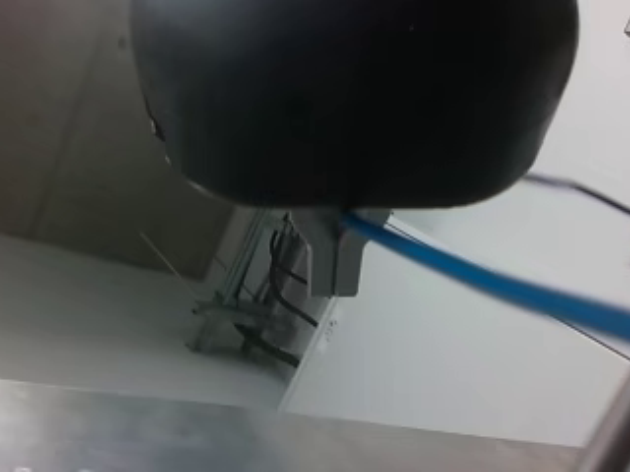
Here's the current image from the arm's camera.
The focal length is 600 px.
Input: the camera and the spot at (569, 170) less than 4 feet apart? (yes/no)
Output: No.
Input: How far away does the spot at (382, 376) sit from the point where this was shot?
Output: 4.7 feet.
Input: Give me the depth of the spot at (558, 362).
Output: 3.7 feet.
Input: Find the depth of the spot at (469, 250).
Output: 5.4 feet.
